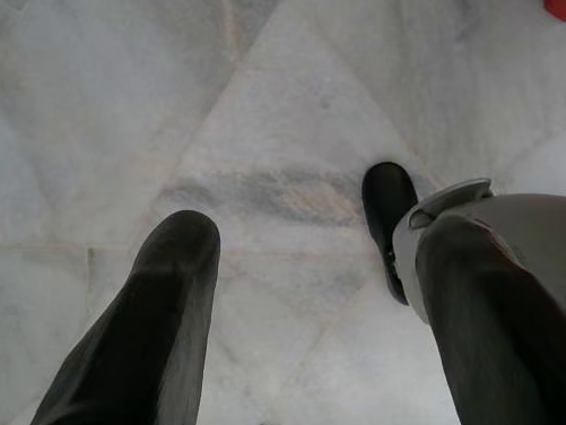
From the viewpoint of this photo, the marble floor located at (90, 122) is 693 millimeters away.
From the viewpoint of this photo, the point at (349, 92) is 623 millimeters away.
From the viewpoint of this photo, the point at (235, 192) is 660 millimeters away.
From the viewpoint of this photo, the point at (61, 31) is 689 millimeters away.
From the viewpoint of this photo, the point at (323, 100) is 630 millimeters away.
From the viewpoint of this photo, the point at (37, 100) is 706 millimeters away.
